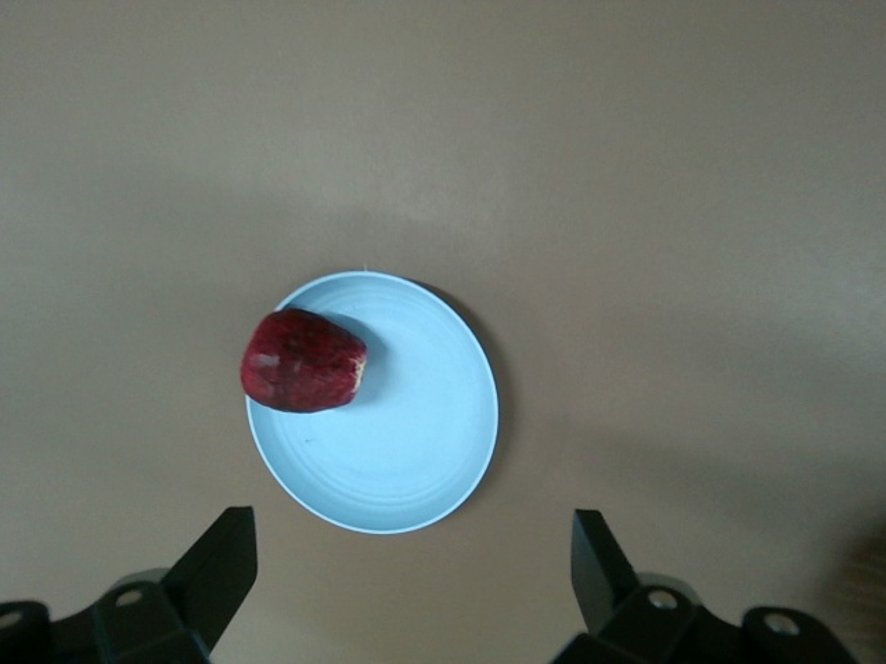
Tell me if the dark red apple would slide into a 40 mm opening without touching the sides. No
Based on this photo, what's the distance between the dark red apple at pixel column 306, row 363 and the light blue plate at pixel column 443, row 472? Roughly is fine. 131 mm
